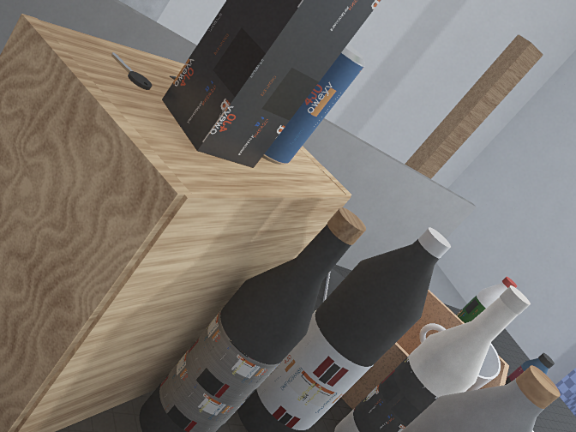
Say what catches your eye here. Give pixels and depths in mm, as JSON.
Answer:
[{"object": "bottle", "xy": [434, 369], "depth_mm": 714}, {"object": "key", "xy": [134, 75], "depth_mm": 495}]

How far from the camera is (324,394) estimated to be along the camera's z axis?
0.662 m

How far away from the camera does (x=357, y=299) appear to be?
2.056 ft

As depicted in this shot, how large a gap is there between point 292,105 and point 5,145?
227 millimetres

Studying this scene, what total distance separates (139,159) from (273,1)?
0.151 m

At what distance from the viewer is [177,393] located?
0.576 meters

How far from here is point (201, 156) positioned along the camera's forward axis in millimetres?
461

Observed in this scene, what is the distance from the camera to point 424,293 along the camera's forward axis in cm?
63.0

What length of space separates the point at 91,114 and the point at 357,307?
1.107 feet

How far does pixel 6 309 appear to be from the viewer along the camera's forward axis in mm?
472

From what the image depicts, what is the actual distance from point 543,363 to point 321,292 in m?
0.501

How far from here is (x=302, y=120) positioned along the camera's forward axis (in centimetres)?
53.3

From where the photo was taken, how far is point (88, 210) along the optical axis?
425 mm

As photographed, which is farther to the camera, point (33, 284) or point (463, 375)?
point (463, 375)

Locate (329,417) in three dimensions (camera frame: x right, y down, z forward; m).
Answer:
(0.057, 0.275, 0.820)

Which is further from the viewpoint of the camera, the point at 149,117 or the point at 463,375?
the point at 463,375

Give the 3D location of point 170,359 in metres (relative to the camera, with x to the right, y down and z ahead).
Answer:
(-0.121, 0.147, 0.613)
